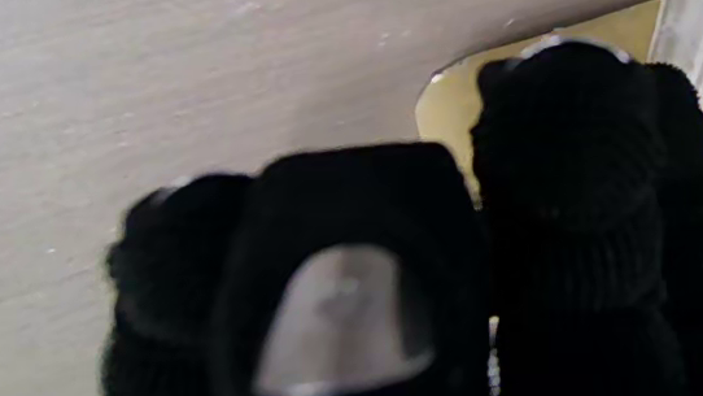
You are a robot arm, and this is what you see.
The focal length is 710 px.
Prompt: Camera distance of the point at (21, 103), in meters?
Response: 0.208

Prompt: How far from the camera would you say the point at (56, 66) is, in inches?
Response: 7.9

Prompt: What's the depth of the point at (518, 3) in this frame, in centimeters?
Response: 22.6

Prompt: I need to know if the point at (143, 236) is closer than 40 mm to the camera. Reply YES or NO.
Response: NO

